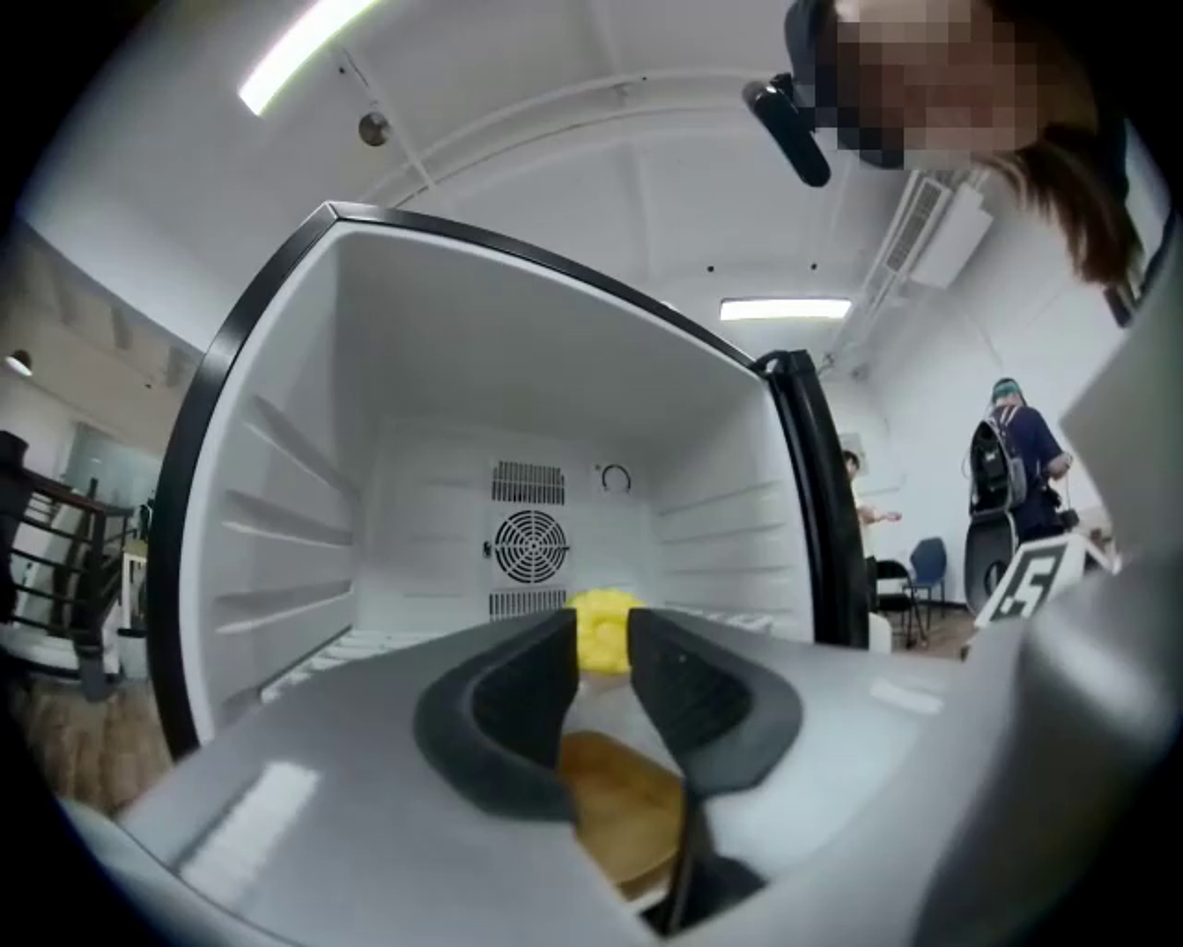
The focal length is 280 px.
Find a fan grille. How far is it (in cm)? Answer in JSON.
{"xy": [531, 548], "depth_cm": 30.4}
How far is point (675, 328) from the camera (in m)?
0.21
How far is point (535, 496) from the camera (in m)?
0.33
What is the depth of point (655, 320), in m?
0.20
